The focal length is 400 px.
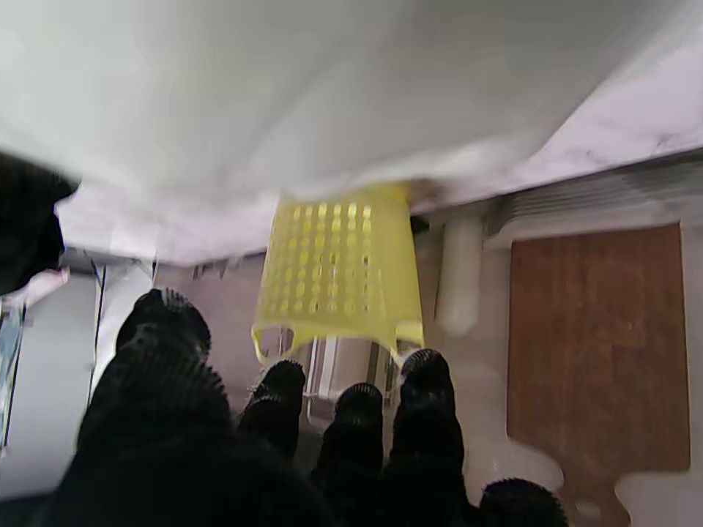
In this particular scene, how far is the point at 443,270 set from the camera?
0.572m

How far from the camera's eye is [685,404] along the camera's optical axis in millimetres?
385

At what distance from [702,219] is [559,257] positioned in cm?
12.9

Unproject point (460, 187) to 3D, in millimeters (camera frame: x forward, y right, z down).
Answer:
(487, 129, -89)

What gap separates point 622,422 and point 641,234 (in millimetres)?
195

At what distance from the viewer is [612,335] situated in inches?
17.05

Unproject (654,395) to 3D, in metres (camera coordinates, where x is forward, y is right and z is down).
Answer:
(0.401, 0.298, 0.130)

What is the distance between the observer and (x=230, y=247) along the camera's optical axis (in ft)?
2.682

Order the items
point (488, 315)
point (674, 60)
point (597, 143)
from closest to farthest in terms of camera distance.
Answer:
1. point (674, 60)
2. point (597, 143)
3. point (488, 315)

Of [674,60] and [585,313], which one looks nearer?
[674,60]

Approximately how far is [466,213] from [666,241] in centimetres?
22.2

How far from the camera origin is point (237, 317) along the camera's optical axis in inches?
33.01

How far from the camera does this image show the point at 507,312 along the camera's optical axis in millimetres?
506

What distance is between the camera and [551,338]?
1.538 ft

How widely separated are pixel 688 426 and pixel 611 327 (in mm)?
108

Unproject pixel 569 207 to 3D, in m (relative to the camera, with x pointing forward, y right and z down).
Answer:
(0.469, 0.247, -0.063)

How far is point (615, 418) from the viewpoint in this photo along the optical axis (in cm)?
41.5

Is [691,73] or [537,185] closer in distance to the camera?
[691,73]

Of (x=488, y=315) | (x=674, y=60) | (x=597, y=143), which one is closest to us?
(x=674, y=60)

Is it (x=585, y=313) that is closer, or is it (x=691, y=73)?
(x=691, y=73)

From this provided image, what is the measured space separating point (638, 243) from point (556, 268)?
0.081 metres

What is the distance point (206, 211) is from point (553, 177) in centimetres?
46.8

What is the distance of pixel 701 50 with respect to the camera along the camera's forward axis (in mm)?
262
